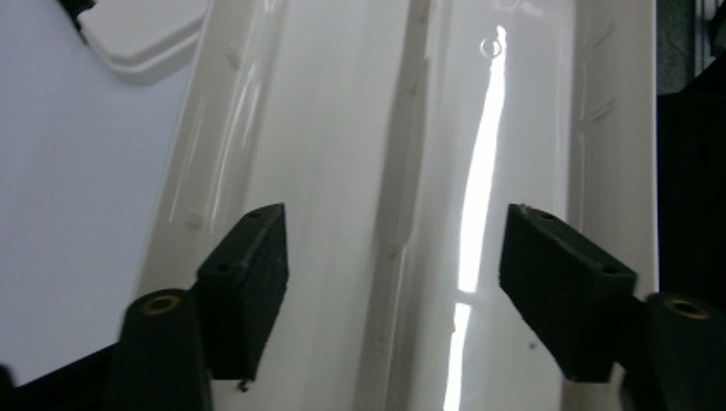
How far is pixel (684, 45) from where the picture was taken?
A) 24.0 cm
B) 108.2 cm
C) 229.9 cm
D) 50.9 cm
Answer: B) 108.2 cm
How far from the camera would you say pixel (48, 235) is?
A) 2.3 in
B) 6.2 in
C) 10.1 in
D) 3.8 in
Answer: C) 10.1 in
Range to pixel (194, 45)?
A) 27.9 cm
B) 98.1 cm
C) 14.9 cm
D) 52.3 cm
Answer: A) 27.9 cm
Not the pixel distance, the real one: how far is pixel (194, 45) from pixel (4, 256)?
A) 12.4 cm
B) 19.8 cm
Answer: B) 19.8 cm
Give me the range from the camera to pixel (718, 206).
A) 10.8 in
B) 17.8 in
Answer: A) 10.8 in
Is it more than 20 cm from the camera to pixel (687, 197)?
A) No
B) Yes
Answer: B) Yes
